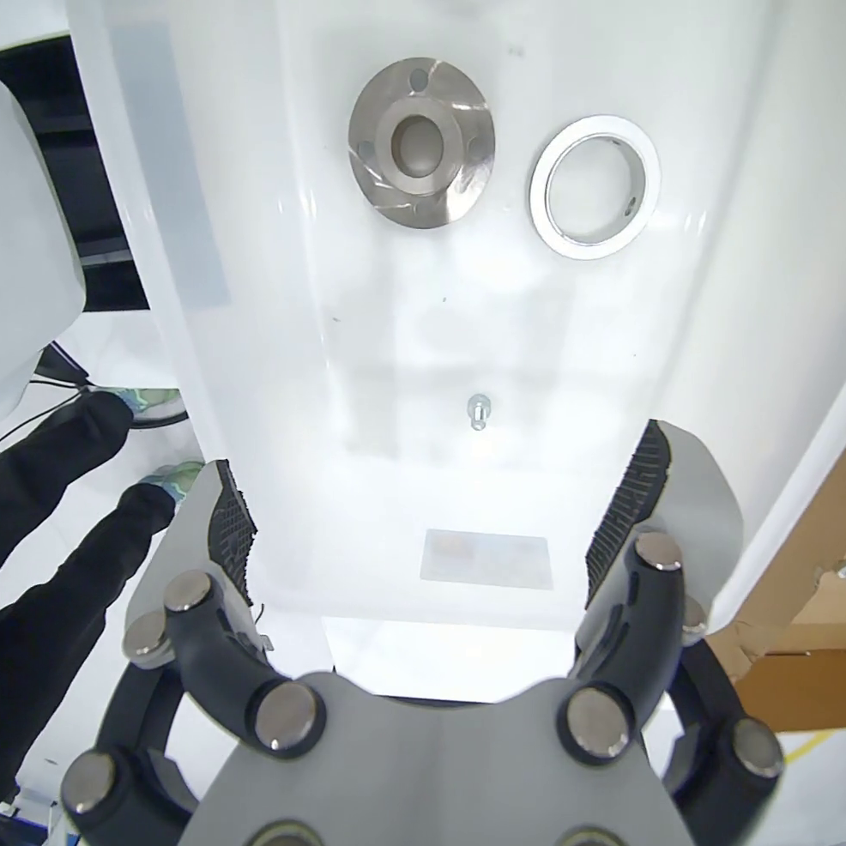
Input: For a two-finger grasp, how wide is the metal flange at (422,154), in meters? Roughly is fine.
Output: 0.05 meters.
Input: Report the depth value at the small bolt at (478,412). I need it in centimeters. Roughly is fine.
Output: 21 centimeters.
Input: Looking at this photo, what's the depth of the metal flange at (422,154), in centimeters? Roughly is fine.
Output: 14 centimeters.
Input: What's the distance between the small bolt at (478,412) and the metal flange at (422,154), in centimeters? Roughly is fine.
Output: 12 centimeters.
